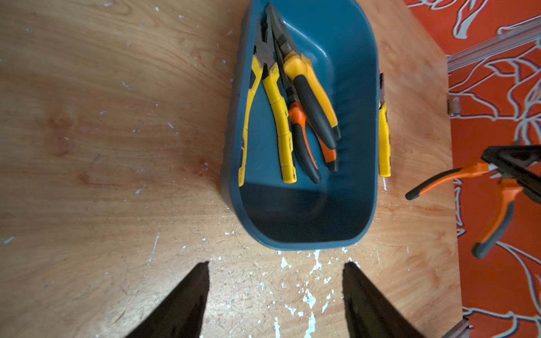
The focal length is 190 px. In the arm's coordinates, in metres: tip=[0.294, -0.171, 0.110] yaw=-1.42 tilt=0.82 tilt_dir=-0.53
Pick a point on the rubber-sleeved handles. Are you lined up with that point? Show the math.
Rubber-sleeved handles: at (280, 140)
Spot straight below the gripper: (214, 236)
Offset right in the image ≈ 0.064 m
Offset up in the image ≈ 0.089 m
Image right, in the arm's axes = (cos(yaw), sin(yaw)) = (cos(-1.42), sin(-1.42)) = (0.150, -0.989)
Image up, in the arm's axes = (-sin(yaw), cos(yaw)) = (0.989, 0.150)
Move = offset right × image right + offset up × image up = 0.064 × (0.150, -0.989) + 0.089 × (0.989, 0.150) = (0.098, -0.050) m
Target = tip + move = (0.294, -0.171) + (0.098, -0.050) = (0.392, -0.221) m
Length of the move = √(0.098² + (-0.050)²) = 0.110 m
Lined up (within 0.02 m)? 0.110 ≥ 0.02, so no
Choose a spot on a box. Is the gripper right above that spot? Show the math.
Box: at (307, 216)
Spot straight below the gripper: (214, 236)
Offset right in the image ≈ 0.108 m
Offset up in the image ≈ 0.010 m
Image right, in the arm's axes = (cos(yaw), sin(yaw)) = (cos(-1.42), sin(-1.42)) = (0.150, -0.989)
Image up, in the arm's axes = (-sin(yaw), cos(yaw)) = (0.989, 0.150)
Move = offset right × image right + offset up × image up = 0.108 × (0.150, -0.989) + 0.010 × (0.989, 0.150) = (0.026, -0.105) m
Target = tip + move = (0.294, -0.171) + (0.026, -0.105) = (0.320, -0.276) m
Length of the move = √(0.026² + (-0.105)²) = 0.108 m
Lined up (within 0.02 m)? 0.108 ≥ 0.02, so no
